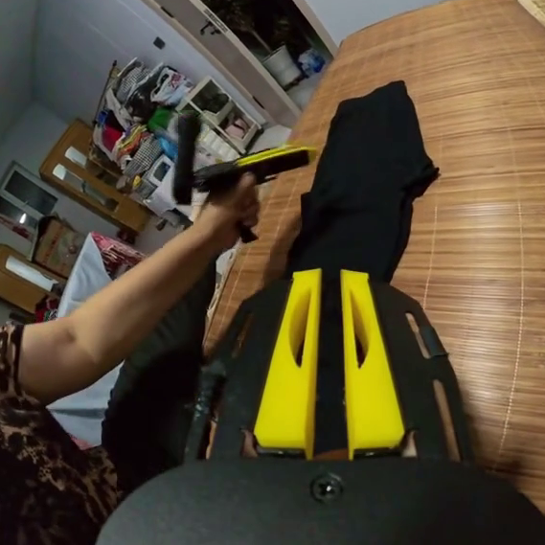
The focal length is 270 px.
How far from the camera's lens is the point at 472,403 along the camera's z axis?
209 millimetres

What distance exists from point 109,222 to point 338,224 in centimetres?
414.0

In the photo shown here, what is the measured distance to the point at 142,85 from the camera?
1925 millimetres

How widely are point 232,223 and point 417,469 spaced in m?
0.359

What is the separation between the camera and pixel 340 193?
0.458 m

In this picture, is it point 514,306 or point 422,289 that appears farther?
point 422,289

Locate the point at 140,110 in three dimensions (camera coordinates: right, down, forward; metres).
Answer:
(-1.235, -1.406, 2.046)

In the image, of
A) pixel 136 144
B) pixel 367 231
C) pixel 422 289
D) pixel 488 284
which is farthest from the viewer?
pixel 136 144

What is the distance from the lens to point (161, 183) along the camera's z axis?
2.219m

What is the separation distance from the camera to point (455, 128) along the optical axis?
36.3 cm

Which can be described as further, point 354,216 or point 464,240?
point 354,216

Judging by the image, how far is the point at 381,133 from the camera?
0.462m

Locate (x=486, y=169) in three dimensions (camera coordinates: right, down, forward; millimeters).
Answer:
(307, -163, 296)

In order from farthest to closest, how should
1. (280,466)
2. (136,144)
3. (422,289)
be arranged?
(136,144), (422,289), (280,466)

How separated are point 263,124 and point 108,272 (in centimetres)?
188.1

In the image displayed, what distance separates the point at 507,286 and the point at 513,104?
0.360 meters

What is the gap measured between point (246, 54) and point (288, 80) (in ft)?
5.077

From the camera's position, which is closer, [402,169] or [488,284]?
[488,284]

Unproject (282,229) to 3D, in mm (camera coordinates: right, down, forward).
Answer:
(18, -90, 558)

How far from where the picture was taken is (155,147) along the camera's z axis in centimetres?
216.3

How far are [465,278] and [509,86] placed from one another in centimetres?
42.9

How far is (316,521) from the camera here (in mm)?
36

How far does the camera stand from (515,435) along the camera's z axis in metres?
0.162
